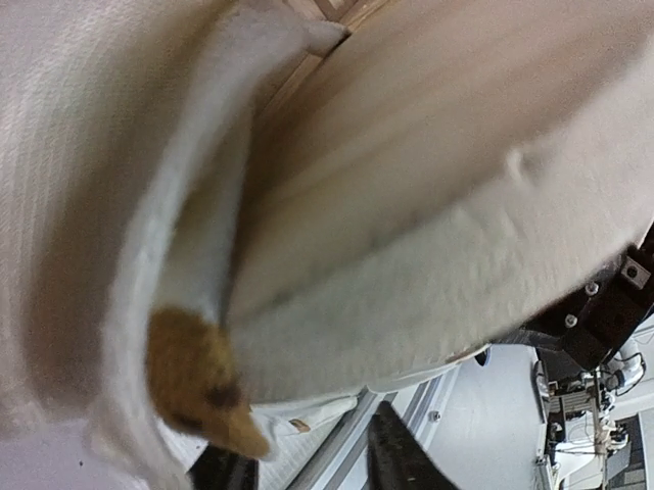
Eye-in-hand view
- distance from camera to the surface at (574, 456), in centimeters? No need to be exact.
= 200
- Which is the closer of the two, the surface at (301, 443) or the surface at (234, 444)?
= surface at (234, 444)
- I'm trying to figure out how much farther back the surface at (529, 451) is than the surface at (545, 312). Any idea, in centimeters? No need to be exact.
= 35
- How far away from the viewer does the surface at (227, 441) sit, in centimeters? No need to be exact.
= 7
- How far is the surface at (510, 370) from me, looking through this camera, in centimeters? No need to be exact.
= 50
